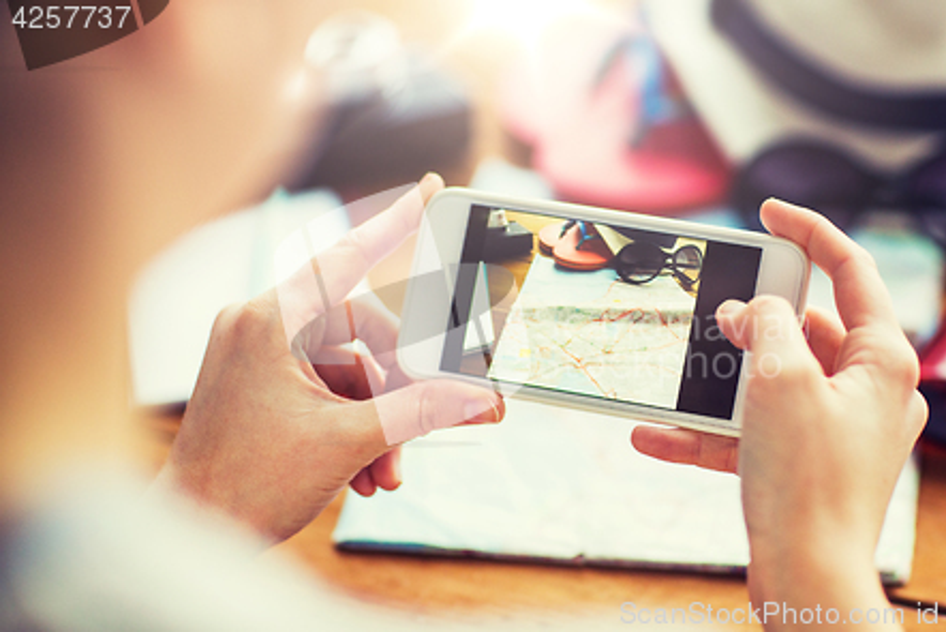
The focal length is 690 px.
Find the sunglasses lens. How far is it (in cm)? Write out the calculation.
Pixel: (803, 183)
Opposite edges: (737, 183), (876, 183)
Size in pixels = 876 - 737 = 139 px
True size ≈ 6.5 cm
Depth = focal length · true size / size in pixels = 690 · 6.5 / 139 = 32.3 cm
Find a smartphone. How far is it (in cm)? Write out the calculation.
Pixel: (587, 305)
Opposite edges: (407, 288), (801, 309)
Size in pixels = √((801 - 407)² + (309 - 288)²) = 395 px
True size ≈ 12.6 cm
Depth = focal length · true size / size in pixels = 690 · 12.6 / 395 = 22.0 cm
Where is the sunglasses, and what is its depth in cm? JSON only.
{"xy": [921, 191], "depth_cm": 31.5}
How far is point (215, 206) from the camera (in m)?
0.322
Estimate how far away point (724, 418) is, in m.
0.213
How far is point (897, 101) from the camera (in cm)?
29.5
